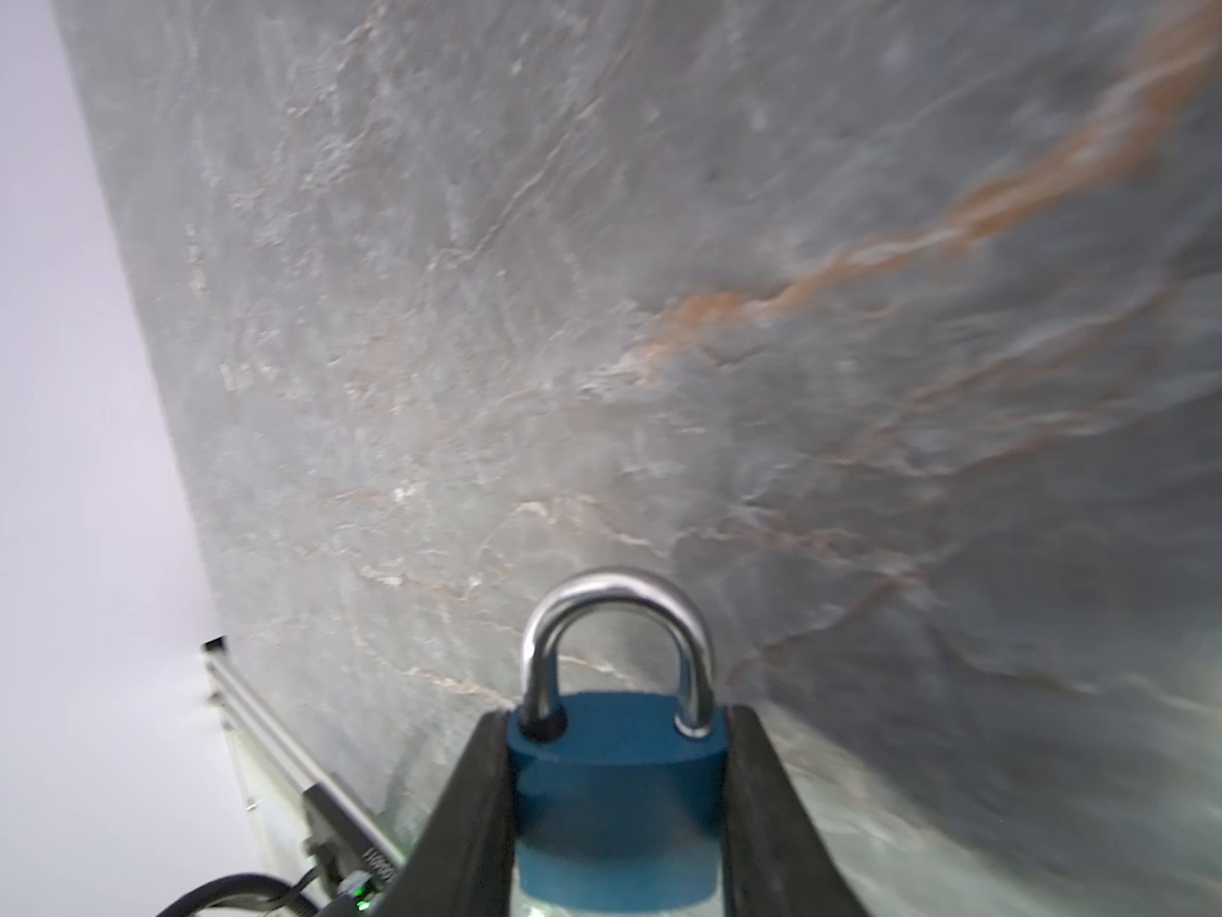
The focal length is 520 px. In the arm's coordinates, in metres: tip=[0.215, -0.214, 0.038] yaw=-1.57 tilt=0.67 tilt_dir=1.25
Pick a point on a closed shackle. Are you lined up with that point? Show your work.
Closed shackle: pixel (617, 591)
Spot straight below the gripper: (600, 749)
Offset right in the image ≈ 0.006 m
Offset up in the image ≈ 0.033 m
Image right, in the arm's axes = (cos(yaw), sin(yaw)) = (cos(-1.57), sin(-1.57)) = (0.001, -1.000)
Image up, in the arm's axes = (-sin(yaw), cos(yaw)) = (1.000, 0.001)
Move = offset right × image right + offset up × image up = 0.006 × (0.001, -1.000) + 0.033 × (1.000, 0.001) = (0.033, -0.006) m
Goal = tip + move = (0.215, -0.214) + (0.033, -0.006) = (0.248, -0.220) m
Length of the move = √(0.033² + (-0.006)²) = 0.034 m
Lined up (within 0.02 m)? 0.034 ≥ 0.02, so no
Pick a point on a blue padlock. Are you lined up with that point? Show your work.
Blue padlock: pixel (617, 770)
Spot straight below the gripper: (600, 749)
Offset right in the image ≈ 0.011 m
Offset up in the image ≈ 0.011 m (as if seen from straight overhead; perspective puts the point's pixel below the landing spot)
Image right, in the arm's axes = (cos(yaw), sin(yaw)) = (cos(-1.57), sin(-1.57)) = (0.001, -1.000)
Image up, in the arm's axes = (-sin(yaw), cos(yaw)) = (1.000, 0.001)
Move = offset right × image right + offset up × image up = 0.011 × (0.001, -1.000) + 0.011 × (1.000, 0.001) = (0.011, -0.011) m
Goal = tip + move = (0.215, -0.214) + (0.011, -0.011) = (0.226, -0.225) m
Length of the move = √(0.011² + (-0.011)²) = 0.016 m
Lined up (within 0.02 m)? 0.016 < 0.02, so yes
